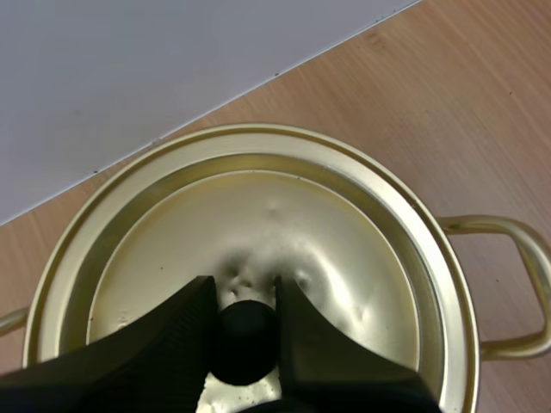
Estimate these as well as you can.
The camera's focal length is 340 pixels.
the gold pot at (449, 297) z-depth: 5 in
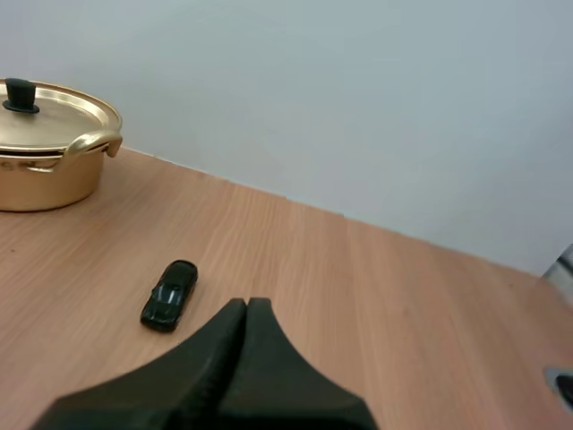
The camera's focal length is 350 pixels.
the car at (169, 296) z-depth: 11 in
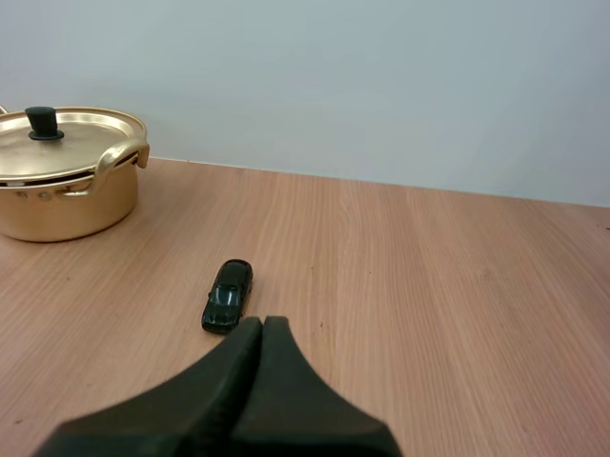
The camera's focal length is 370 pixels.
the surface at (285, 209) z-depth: 16 in
